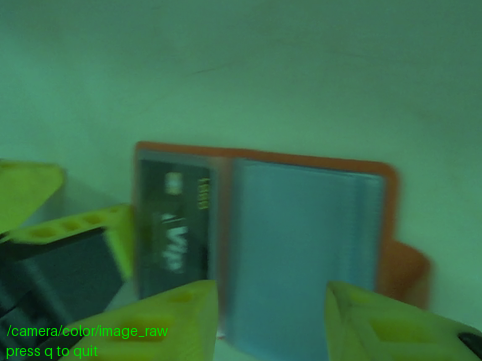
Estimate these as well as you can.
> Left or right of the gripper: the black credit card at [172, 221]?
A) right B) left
B)
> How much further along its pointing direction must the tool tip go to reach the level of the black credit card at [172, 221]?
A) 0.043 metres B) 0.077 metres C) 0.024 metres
B)
